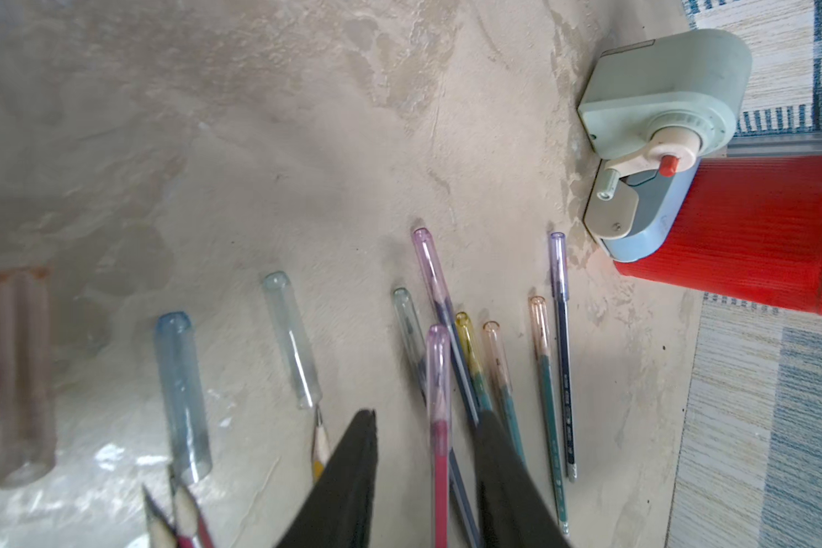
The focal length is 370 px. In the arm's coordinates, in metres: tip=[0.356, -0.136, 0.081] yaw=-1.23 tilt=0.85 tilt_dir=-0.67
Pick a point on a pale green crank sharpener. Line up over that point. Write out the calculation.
Pale green crank sharpener: pixel (666, 88)
Where the gripper would land: (431, 430)
Offset right in the image ≈ 0.193 m
Offset up in the image ≈ 0.116 m
Image right, in the arm's axes = (cos(yaw), sin(yaw)) = (cos(-1.23), sin(-1.23)) = (0.334, -0.942)
Image up, in the arm's axes = (-sin(yaw), cos(yaw)) = (0.942, 0.334)
Move = offset right × image right + offset up × image up = 0.193 × (0.334, -0.942) + 0.116 × (0.942, 0.334) = (0.174, -0.143) m
Goal = tip + move = (0.356, -0.136) + (0.174, -0.143) = (0.530, -0.279) m
Length of the move = √(0.174² + (-0.143)²) = 0.225 m
Lined up already (within 0.02 m)? 0.225 ≥ 0.02, so no
